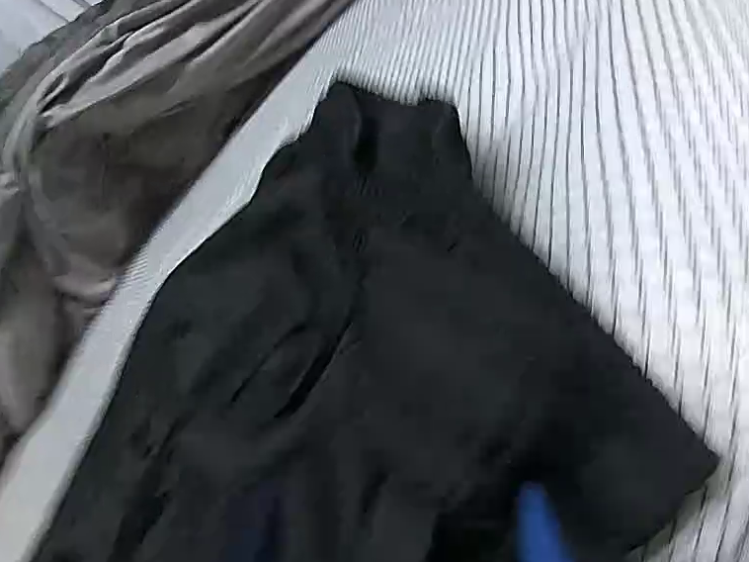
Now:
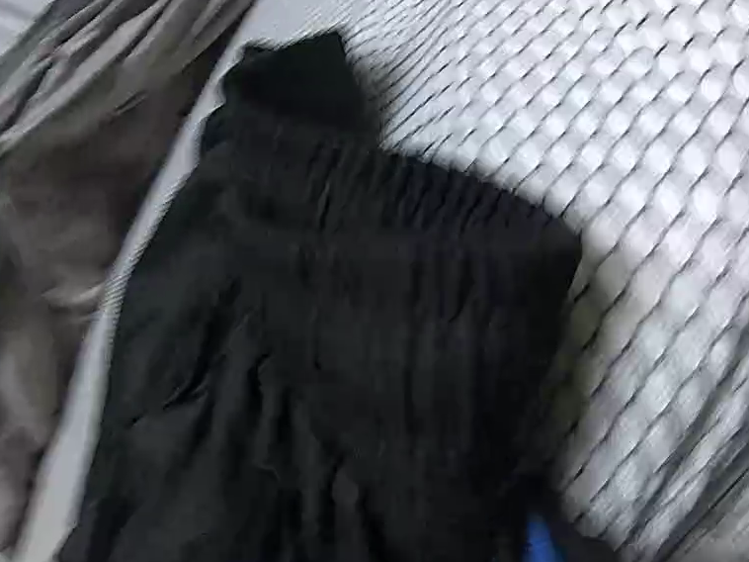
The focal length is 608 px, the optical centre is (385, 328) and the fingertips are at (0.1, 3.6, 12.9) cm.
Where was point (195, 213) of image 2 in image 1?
[264, 231]
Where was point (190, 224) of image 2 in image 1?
[255, 240]
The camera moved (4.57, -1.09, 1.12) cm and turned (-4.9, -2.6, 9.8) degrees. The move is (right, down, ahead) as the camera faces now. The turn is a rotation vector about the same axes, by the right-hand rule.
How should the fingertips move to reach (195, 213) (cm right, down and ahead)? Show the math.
In image 1: (264, 231)
Lens distortion: too large to triangulate
Depth ≈ 33.1 cm
Right of the camera ≈ -10.9 cm
Down from the camera ≈ -6.6 cm
Offset = (right, down, depth) - fingertips = (-10.9, -6.6, 33.1) - (0.1, 3.6, 12.9) = (-11.0, -10.2, 20.2) cm
Would the fingertips close on that exact spot? no
